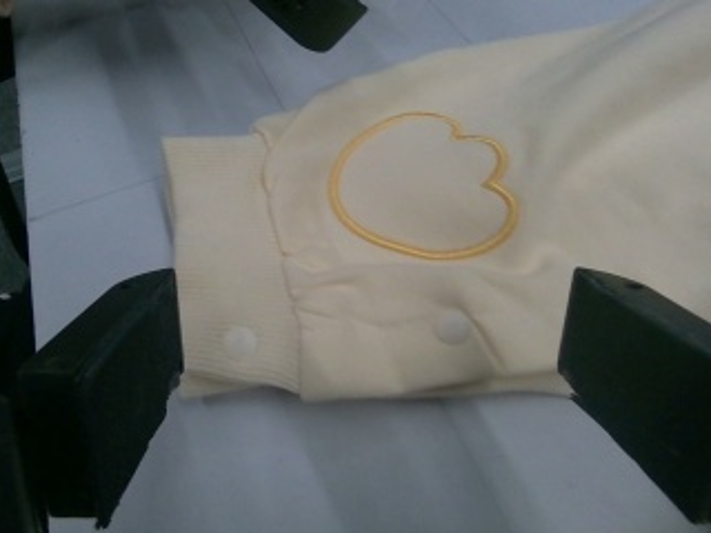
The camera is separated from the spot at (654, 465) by 3.0 inches.
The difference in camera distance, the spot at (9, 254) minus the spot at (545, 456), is 31.7 inches.
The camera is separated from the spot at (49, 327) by 6.0 inches.
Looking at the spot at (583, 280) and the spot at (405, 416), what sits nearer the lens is the spot at (583, 280).
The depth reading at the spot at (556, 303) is 5.4 inches.
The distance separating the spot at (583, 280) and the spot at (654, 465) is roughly 1.2 inches.
